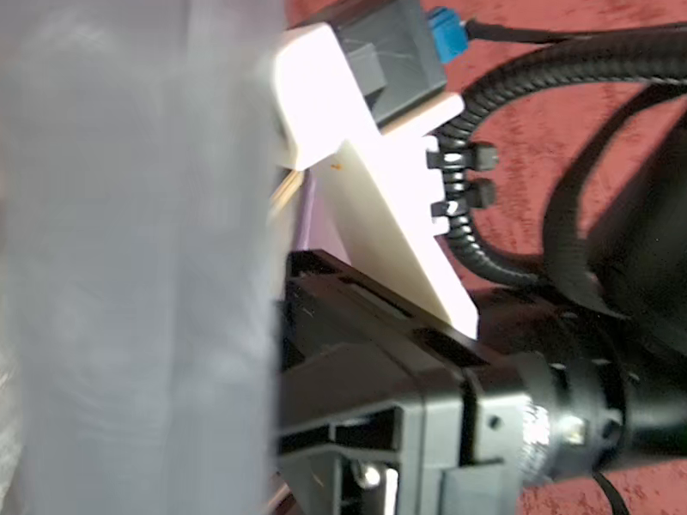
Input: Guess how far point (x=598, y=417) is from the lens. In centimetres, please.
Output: 19.7 cm
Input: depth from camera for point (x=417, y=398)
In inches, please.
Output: 5.5 in
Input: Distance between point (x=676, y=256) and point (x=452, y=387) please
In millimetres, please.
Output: 75 mm
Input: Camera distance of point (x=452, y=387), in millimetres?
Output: 144 mm
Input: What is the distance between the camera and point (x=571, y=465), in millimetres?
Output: 197 mm
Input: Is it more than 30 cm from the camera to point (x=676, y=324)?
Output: no
